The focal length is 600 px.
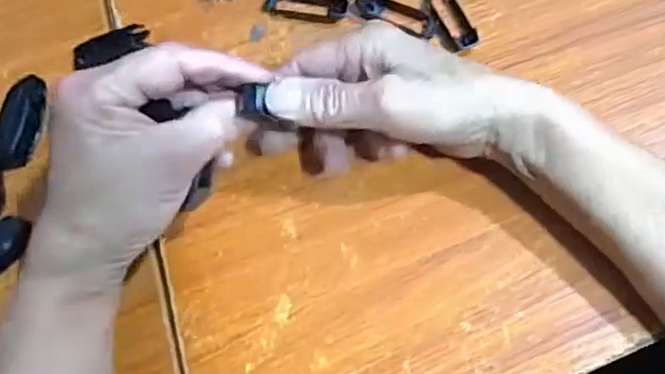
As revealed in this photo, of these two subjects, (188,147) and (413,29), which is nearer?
(188,147)

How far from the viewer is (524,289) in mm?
321

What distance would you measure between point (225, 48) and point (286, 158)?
0.305 ft

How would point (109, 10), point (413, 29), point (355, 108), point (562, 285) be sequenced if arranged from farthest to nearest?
1. point (109, 10)
2. point (413, 29)
3. point (562, 285)
4. point (355, 108)

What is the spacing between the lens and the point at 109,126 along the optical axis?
285 millimetres

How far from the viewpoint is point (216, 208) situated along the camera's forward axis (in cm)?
36.7

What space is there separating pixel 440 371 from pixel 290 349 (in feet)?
0.262

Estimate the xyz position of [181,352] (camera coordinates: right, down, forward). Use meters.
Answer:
(-0.076, 0.084, 0.345)

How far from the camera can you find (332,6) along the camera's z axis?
0.394 metres

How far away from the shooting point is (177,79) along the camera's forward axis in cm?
29.2

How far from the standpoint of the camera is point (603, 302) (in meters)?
0.311

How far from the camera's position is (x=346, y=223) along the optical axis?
351 millimetres

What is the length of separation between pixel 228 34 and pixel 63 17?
114 mm

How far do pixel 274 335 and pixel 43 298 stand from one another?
110 millimetres

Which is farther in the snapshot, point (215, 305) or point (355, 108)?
point (215, 305)

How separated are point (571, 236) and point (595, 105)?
0.280 ft

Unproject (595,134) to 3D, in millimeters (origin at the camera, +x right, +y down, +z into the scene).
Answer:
(131, -25, 278)

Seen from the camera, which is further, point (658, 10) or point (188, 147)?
point (658, 10)

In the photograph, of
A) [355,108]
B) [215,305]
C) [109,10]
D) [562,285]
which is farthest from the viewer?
[109,10]

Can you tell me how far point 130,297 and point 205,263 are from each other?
42 millimetres

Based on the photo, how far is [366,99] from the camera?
0.281 meters

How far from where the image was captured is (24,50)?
1.390ft

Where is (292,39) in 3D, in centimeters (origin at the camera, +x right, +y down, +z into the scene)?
(-2.5, -10.0, 40.0)
